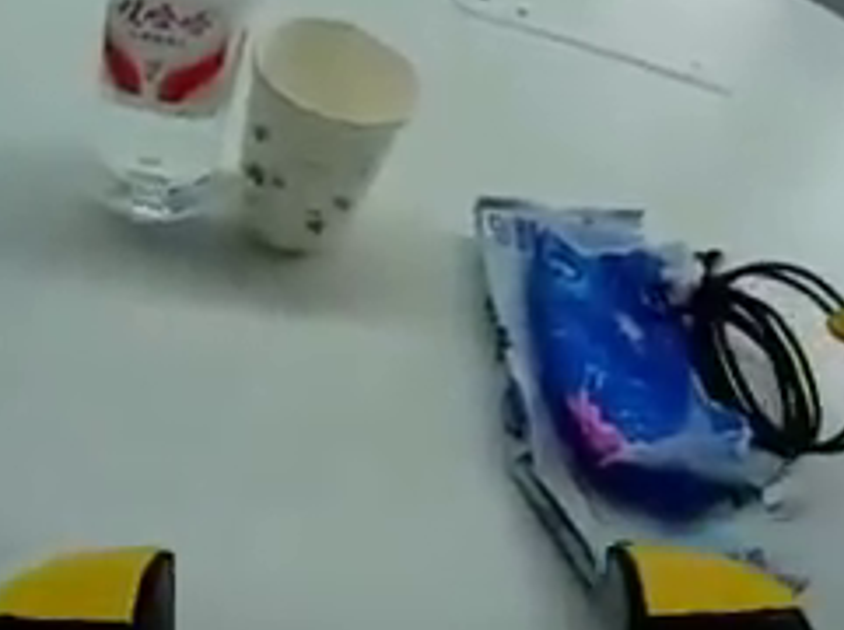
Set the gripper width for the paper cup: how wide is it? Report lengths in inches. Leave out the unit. 2.2
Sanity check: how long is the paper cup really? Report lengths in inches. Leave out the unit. 3.8
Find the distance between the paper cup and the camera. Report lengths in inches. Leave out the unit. 11.4
